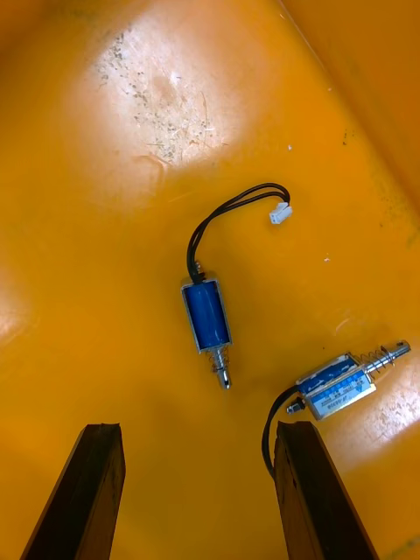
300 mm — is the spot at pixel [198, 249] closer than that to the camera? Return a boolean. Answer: true
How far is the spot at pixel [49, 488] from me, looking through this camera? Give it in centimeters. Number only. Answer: 16.9
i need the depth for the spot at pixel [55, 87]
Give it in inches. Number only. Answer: 5.2
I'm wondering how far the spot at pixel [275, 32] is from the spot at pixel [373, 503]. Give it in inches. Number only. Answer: 8.9
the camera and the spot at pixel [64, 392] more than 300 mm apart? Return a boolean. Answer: false
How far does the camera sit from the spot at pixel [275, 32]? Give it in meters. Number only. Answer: 0.132
